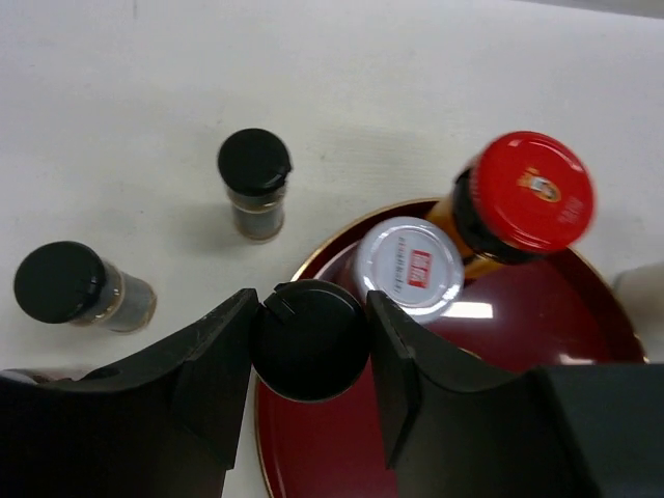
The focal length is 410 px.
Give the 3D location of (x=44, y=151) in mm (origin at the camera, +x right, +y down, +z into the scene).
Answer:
(-220, -81, 314)

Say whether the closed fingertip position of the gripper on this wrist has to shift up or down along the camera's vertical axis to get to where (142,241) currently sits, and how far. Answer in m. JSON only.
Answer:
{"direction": "up", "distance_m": 0.027}

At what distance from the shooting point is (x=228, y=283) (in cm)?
30.8

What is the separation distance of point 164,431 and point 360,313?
0.076 meters

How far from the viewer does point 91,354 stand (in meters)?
0.283

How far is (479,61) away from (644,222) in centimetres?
21.6

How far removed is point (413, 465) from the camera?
77 mm

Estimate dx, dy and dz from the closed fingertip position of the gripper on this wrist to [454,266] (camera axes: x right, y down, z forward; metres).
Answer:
(0.079, -0.010, 0.079)

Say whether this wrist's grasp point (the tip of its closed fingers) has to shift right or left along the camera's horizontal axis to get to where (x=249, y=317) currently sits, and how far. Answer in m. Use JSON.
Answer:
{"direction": "left", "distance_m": 0.020}

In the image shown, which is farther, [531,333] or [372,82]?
[372,82]

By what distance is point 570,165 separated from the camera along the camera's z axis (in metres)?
0.209

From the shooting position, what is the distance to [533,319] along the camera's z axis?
1.081 feet

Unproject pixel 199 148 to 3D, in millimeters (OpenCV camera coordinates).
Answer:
(-102, -87, 331)

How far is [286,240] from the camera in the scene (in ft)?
1.056

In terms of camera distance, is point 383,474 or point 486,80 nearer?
point 383,474

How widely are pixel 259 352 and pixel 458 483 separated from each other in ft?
0.250

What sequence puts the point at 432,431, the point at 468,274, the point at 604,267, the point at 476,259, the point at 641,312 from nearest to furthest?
1. the point at 432,431
2. the point at 476,259
3. the point at 468,274
4. the point at 641,312
5. the point at 604,267

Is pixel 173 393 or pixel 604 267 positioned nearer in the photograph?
pixel 173 393

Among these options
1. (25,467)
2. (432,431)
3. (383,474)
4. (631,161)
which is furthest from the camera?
(631,161)

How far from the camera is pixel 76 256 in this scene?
19.8 centimetres

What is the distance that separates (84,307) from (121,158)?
0.169 m

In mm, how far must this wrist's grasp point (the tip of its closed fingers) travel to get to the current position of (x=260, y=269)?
170

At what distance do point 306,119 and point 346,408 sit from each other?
0.781 feet

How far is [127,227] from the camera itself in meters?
0.308

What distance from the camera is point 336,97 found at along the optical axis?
0.361 meters

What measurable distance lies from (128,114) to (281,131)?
0.415ft

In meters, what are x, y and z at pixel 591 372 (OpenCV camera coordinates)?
(0.022, 0.010, 0.033)
